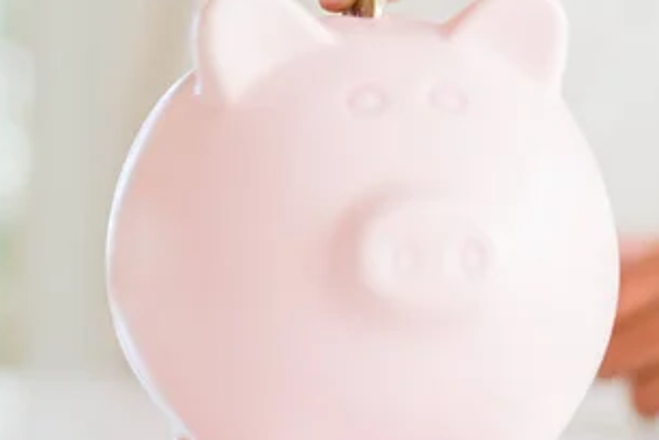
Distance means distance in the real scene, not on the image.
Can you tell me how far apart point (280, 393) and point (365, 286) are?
0.05 meters

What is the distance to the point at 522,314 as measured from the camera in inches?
20.4

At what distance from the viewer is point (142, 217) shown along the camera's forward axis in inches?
20.9

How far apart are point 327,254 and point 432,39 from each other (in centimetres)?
9

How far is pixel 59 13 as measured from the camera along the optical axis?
1.64 m

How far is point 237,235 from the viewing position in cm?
51

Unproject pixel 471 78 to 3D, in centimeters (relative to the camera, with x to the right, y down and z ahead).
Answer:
(5, -5, 53)

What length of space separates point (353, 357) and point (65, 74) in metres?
1.15

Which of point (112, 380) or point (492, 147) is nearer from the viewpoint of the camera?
point (492, 147)

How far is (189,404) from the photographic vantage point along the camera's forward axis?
1.76ft

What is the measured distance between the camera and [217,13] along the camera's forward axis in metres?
0.54

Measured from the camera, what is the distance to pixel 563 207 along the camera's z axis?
0.53 m

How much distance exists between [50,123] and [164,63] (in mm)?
192

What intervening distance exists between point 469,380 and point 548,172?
0.07 m

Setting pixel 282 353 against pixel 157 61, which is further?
pixel 157 61

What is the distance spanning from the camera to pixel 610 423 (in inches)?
40.5

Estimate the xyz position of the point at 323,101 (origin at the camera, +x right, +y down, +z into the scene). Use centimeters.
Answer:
(0, -4, 52)

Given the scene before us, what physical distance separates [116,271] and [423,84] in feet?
0.40

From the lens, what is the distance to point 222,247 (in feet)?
1.68

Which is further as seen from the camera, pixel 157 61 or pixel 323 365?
pixel 157 61

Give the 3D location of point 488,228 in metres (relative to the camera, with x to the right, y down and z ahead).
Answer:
(0.05, 0.00, 0.51)
